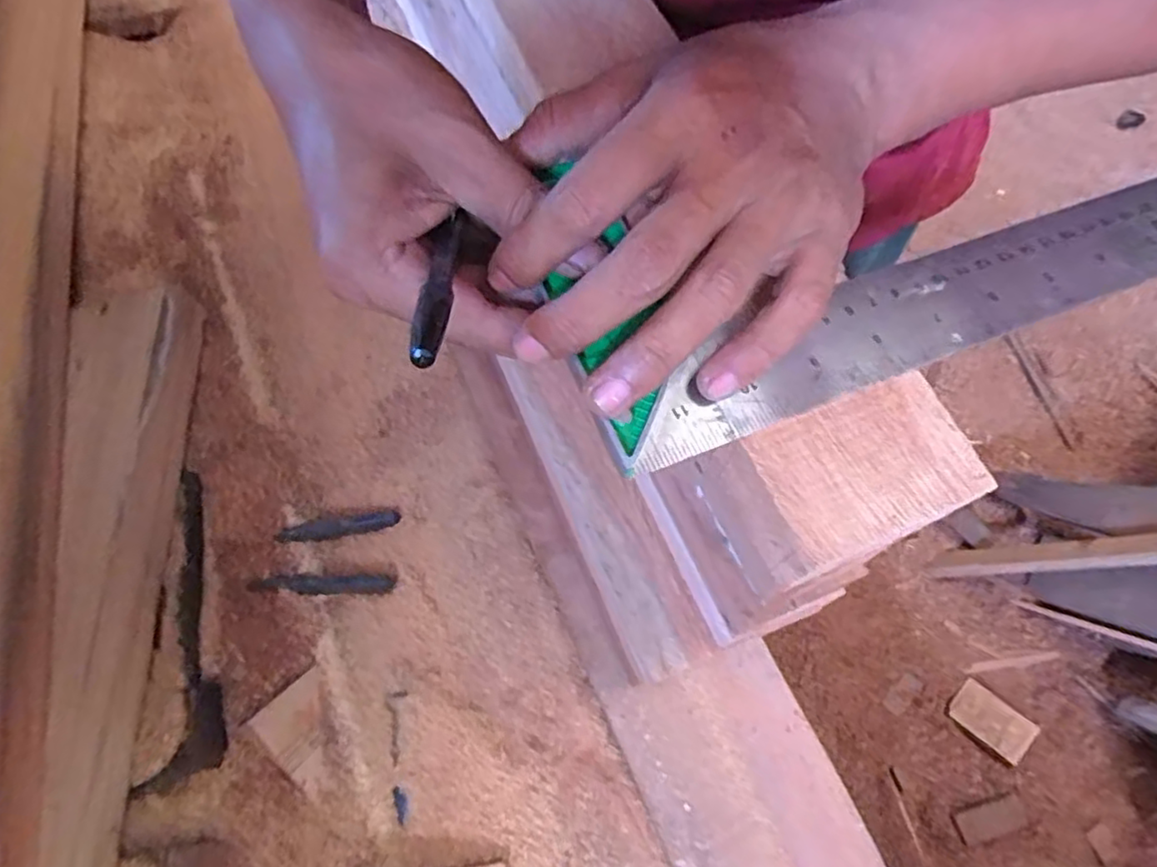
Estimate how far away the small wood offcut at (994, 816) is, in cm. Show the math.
Edges: (958, 830), (1026, 808)
Physical span ~ 10.9 cm
Span in the image = sqrt((1026 - 958)**2 + (830 - 808)**2) = 71 px
Focal length ~ 660 px
Distance from the camera = focal length * physical span / span in the image = 660 * 10.9 / 71 = 101.3 cm
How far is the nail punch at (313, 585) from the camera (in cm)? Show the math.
Edges: (248, 585), (396, 584)
Physical span ~ 11.7 cm
Span in the image = sqrt((396 - 248)**2 + (585 - 584)**2) = 148 px
Distance from the camera = focal length * physical span / span in the image = 660 * 11.7 / 148 = 52.2 cm
